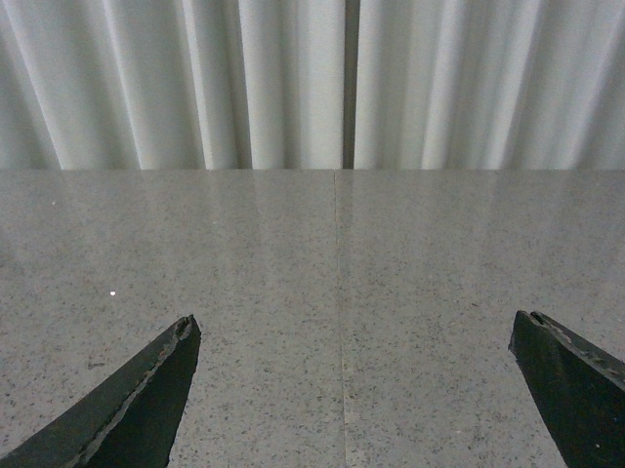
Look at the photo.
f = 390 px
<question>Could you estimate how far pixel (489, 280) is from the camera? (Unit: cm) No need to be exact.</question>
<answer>39</answer>
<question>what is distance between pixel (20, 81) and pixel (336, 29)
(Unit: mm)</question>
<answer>521</answer>
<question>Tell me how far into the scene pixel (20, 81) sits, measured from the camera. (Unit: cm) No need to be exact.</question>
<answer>63</answer>
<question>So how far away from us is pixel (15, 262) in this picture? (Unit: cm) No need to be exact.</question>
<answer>42</answer>
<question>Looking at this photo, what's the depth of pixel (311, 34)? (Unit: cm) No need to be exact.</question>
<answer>58</answer>
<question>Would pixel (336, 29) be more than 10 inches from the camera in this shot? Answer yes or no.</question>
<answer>yes</answer>
